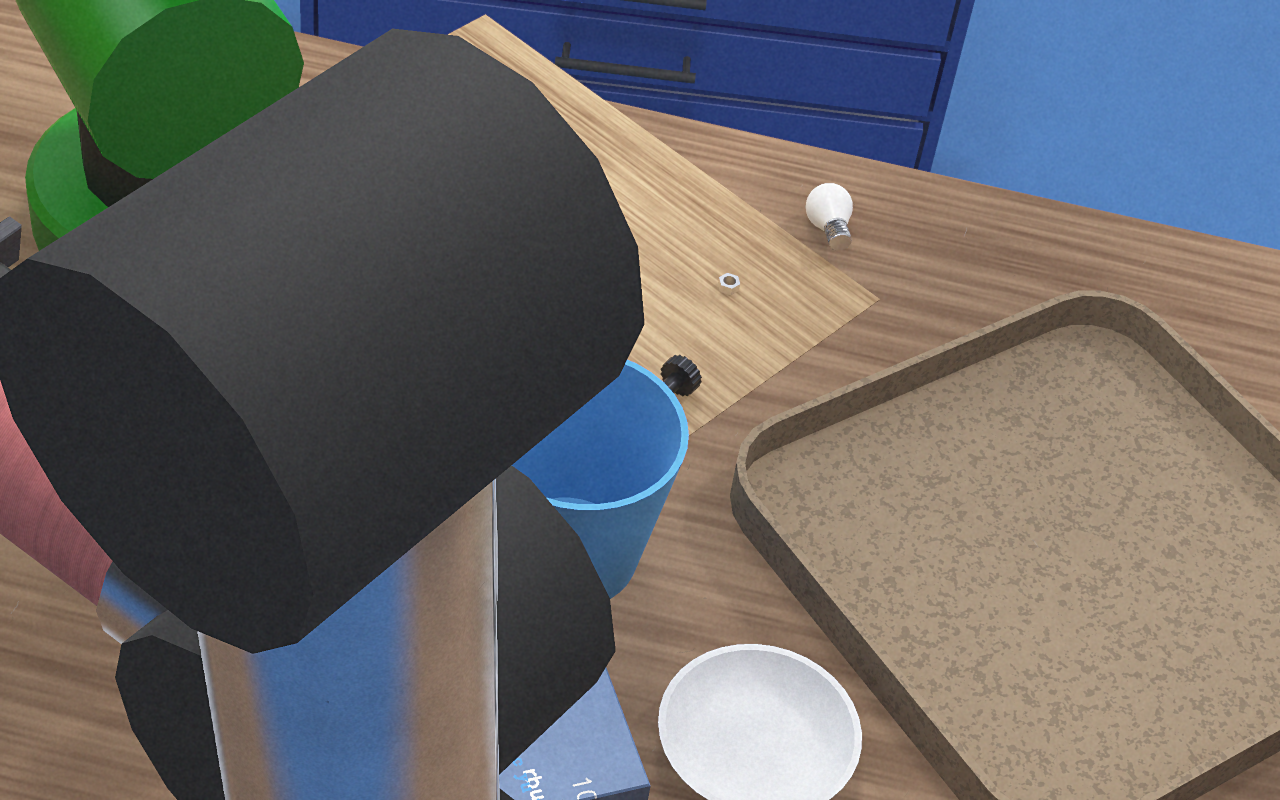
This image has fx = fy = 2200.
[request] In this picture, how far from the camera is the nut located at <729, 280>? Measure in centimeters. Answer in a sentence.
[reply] The scene depth at the nut located at <729, 280> is 109.1cm.
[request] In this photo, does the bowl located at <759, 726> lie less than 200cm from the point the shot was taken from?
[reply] Yes
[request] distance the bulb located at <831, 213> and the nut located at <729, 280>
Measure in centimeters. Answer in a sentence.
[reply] The real-world distance between the bulb located at <831, 213> and the nut located at <729, 280> is approximately 6.5cm.
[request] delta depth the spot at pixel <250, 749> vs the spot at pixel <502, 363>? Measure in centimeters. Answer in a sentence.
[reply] The front-to-back separation from the spot at pixel <502, 363> back to the spot at pixel <250, 749> is 8.7cm.
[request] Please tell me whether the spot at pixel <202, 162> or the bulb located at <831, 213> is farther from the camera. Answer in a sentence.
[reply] Between the spot at pixel <202, 162> and the bulb located at <831, 213>, the more distant from the lens is the bulb located at <831, 213>.
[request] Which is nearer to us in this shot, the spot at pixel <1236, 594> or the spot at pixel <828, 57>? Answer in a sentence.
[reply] In the comparison between the spot at pixel <1236, 594> and the spot at pixel <828, 57>, the closer to the camera is the spot at pixel <1236, 594>.
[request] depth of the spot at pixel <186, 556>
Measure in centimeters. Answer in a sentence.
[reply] The distance between the camera and the spot at pixel <186, 556> comes out to 47.0cm.
